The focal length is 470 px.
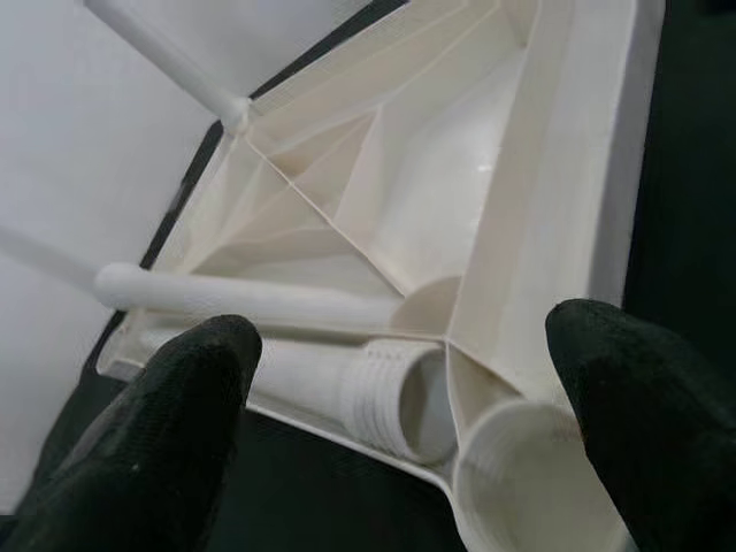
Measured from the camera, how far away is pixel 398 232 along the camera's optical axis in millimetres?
294

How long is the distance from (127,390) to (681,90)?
26.4 cm

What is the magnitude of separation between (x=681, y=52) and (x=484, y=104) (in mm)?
104

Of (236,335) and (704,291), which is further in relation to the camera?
(704,291)

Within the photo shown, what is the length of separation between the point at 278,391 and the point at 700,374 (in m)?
0.201

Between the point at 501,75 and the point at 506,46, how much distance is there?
19 mm

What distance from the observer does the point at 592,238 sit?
175 mm

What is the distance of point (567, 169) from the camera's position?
0.667ft

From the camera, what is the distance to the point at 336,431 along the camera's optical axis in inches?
7.91

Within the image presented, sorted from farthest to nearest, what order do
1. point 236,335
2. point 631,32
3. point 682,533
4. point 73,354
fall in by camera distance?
point 73,354 → point 631,32 → point 236,335 → point 682,533

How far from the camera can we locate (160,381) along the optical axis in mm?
69

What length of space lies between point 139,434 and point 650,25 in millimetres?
269

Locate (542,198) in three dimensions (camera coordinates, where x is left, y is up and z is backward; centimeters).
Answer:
(-7.4, 3.3, -20.3)

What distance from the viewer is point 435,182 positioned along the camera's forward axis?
297 mm

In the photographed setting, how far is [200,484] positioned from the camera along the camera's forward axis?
67 millimetres

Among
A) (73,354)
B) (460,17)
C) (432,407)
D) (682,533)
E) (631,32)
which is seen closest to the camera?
(682,533)

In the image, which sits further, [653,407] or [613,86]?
[613,86]

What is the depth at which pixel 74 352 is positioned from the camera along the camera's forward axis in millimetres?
679

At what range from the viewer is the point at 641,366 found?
0.230 feet

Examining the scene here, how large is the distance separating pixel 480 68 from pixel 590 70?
9.6 cm

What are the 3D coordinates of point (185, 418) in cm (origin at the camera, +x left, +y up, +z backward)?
(2.6, -2.1, -6.8)

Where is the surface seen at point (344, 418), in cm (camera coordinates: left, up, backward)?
(1.0, -5.8, -19.1)

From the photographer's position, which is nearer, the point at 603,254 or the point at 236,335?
the point at 236,335
